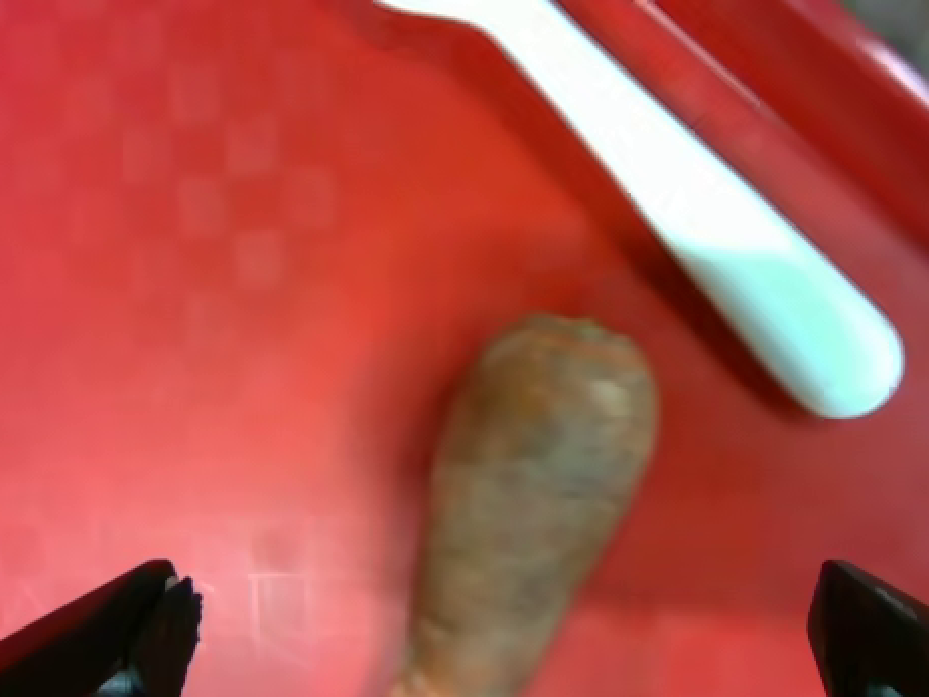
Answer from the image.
Which way to the white spoon from the tool tip, left or right?
Answer:
Right
What move in the gripper's own frame would carry the fingertips to the orange carrot?
Answer:
Right 5 millimetres, then up 14 millimetres, then forward 8 millimetres
Please report the distance between the lens and the red tray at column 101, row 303.
Answer:
141 millimetres
Relative to my fingertips, how far to the side is the red tray?
Answer:
Left 87 millimetres
what's the forward distance to the white spoon from the fingertips along the gripper's pointing direction
Answer:
49 millimetres
Teleop question: on the wrist feed, do I drive up or down to aim at the white spoon?
Answer:
Up
